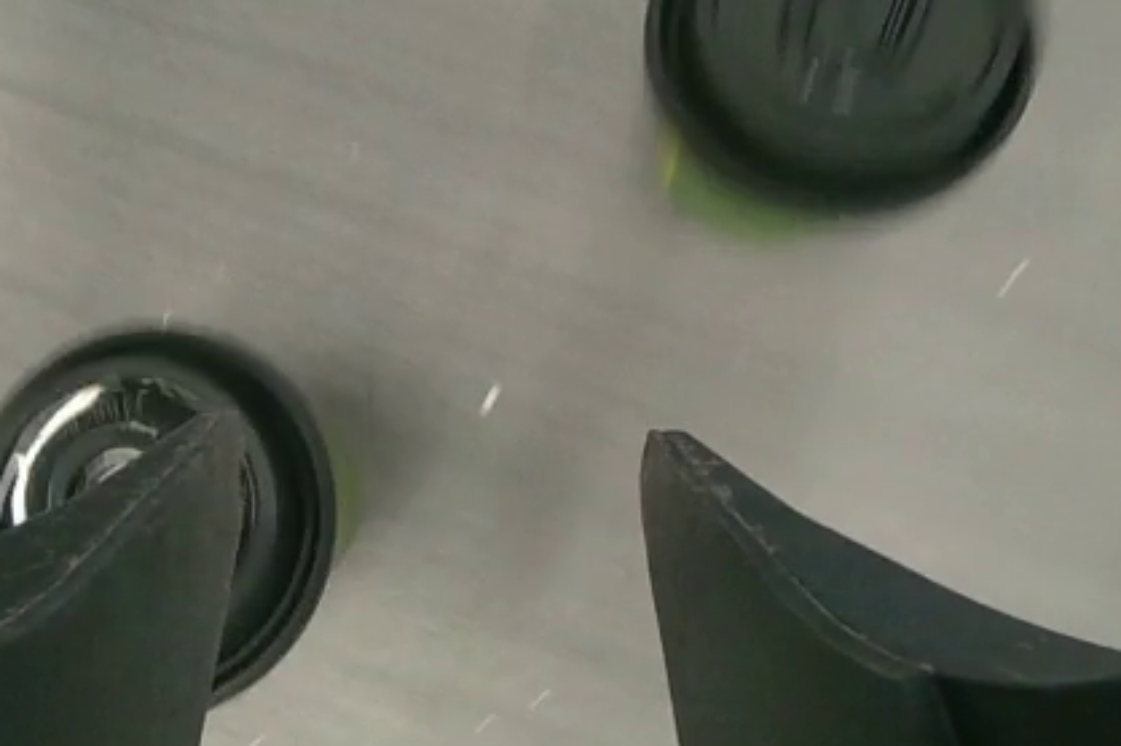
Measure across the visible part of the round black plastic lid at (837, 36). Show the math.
True size ≈ 8.7 cm
Edge pixels: (647, 36), (1033, 36)
Apparent size = 1033 - 647 = 386 px
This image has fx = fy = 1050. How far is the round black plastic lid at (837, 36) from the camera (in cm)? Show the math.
Depth = focal length · true size / apparent size = 1050 · 8.7 / 386 = 23.7 cm
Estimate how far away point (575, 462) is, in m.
0.347
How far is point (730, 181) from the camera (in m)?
0.235
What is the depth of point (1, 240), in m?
0.373
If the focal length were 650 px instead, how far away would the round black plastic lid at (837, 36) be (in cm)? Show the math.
Depth = focal length · true size / apparent size = 650 · 8.7 / 386 = 14.7 cm
